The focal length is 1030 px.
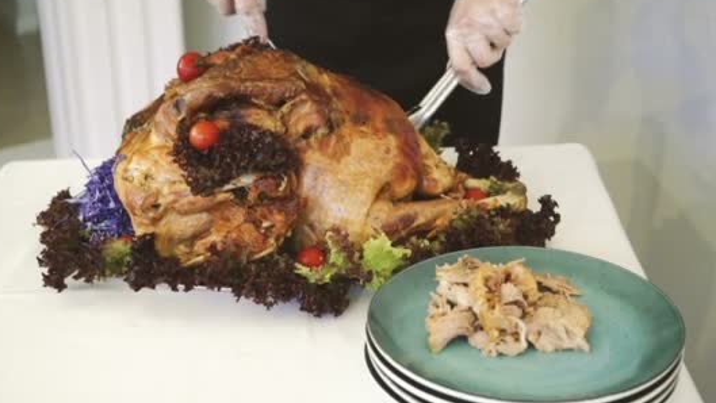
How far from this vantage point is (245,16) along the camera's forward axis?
1.34 m

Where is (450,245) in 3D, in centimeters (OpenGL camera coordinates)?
(10, -5, -110)

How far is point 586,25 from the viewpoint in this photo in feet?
7.03

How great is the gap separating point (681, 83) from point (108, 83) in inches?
48.0

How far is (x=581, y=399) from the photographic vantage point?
81 centimetres

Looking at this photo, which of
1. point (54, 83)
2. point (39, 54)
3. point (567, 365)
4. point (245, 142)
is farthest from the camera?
point (39, 54)

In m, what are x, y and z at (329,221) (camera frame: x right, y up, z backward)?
(-0.03, -0.02, -1.08)

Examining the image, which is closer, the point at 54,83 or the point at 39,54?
the point at 54,83

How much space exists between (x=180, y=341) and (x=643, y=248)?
1175mm

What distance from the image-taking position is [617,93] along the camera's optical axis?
203 centimetres

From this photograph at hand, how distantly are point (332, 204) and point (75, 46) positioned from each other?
135cm

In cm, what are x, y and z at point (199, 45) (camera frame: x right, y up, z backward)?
(-37, 37, -243)

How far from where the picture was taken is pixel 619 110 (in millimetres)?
2030

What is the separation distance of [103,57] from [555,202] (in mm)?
1366

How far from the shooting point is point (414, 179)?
1.13m

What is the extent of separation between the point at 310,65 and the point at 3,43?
3206 millimetres

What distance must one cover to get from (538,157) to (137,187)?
60 cm

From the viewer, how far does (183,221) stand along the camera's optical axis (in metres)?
1.05

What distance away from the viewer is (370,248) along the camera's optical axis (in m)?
1.05

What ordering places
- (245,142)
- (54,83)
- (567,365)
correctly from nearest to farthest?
(567,365) → (245,142) → (54,83)

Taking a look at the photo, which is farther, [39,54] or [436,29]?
[39,54]

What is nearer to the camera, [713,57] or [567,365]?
[567,365]

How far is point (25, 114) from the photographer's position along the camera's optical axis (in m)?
3.41
